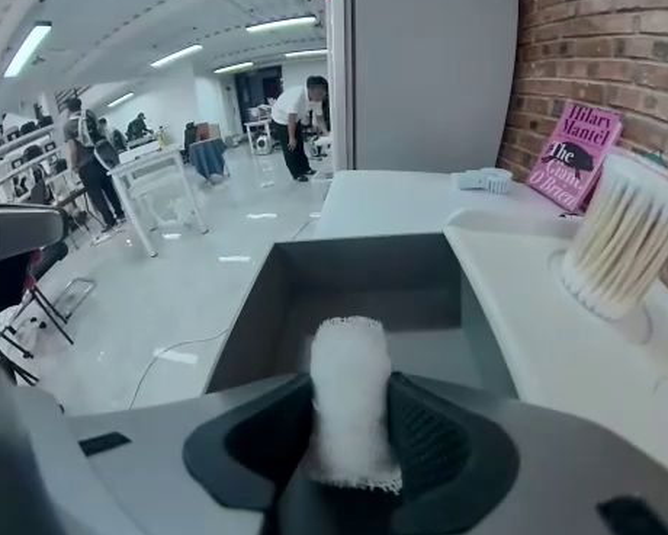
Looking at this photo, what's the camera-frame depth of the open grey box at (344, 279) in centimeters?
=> About 16.6 centimetres.
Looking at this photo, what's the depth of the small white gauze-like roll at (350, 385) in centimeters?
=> About 9.7 centimetres.
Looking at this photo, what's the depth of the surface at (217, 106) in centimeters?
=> About 398.1 centimetres.
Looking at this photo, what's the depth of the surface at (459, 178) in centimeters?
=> About 38.6 centimetres.
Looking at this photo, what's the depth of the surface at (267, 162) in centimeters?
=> About 385.6 centimetres.
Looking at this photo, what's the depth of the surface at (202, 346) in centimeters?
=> About 100.2 centimetres.
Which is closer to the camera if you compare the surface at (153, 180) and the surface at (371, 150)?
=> That would be the surface at (371, 150).
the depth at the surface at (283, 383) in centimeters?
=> That's 9.3 centimetres.
